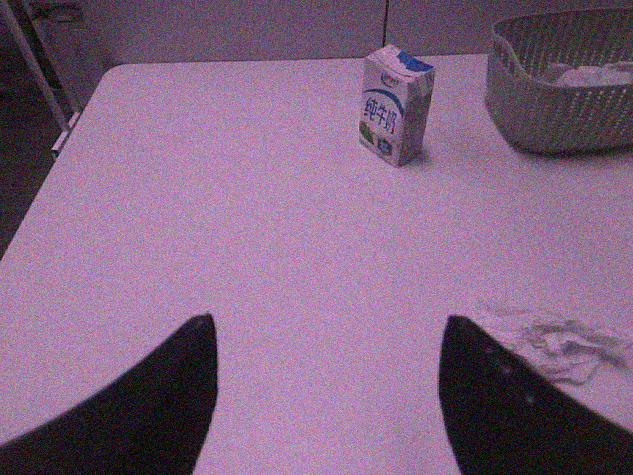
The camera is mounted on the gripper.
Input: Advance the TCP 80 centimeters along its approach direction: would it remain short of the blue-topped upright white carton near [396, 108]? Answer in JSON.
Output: {"value": false}
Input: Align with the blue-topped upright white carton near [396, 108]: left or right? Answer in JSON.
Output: {"value": "right"}
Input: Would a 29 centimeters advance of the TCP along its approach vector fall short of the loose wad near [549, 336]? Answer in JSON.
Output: {"value": false}
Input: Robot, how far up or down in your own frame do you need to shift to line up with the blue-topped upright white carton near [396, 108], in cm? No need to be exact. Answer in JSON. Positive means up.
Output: {"up_cm": 1}
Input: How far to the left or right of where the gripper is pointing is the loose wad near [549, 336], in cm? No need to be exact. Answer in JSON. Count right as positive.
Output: {"right_cm": 17}
